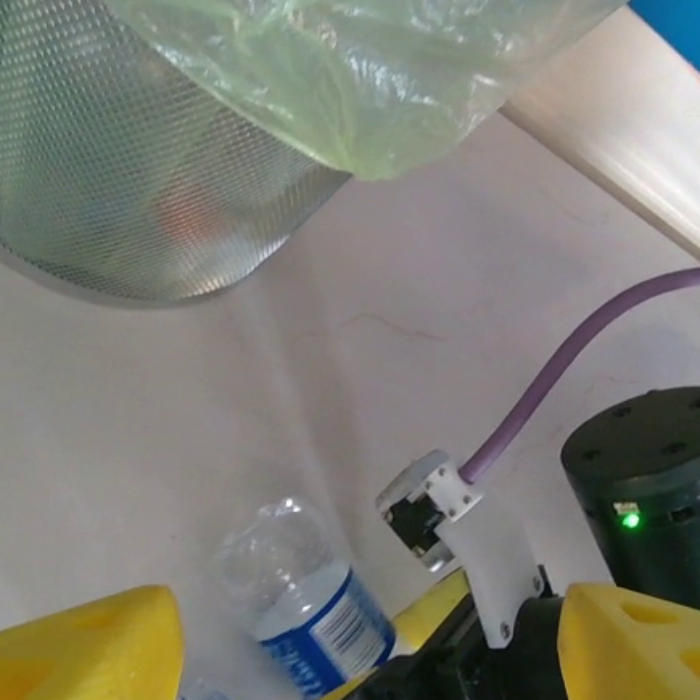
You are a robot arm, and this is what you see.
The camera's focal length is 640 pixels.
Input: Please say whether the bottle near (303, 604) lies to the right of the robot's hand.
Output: No
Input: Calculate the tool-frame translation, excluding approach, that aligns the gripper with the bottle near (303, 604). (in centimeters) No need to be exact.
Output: Left by 3 cm, then down by 15 cm
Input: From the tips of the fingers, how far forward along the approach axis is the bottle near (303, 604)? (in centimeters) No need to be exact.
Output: 15 cm
